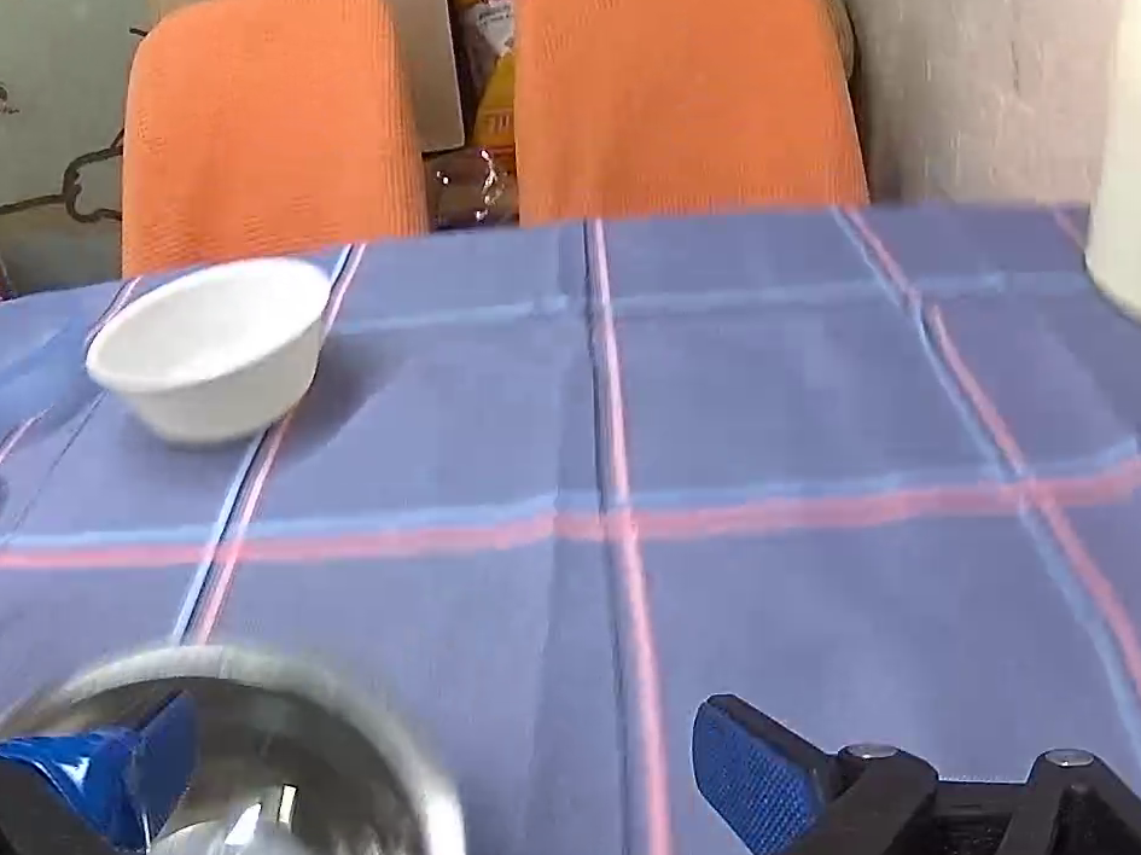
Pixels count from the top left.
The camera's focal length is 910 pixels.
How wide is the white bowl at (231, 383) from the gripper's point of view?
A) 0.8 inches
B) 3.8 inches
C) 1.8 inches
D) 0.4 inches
B
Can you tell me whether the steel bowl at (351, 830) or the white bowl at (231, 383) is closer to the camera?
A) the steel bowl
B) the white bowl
A
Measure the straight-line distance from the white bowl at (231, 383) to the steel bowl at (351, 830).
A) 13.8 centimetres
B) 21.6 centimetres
B
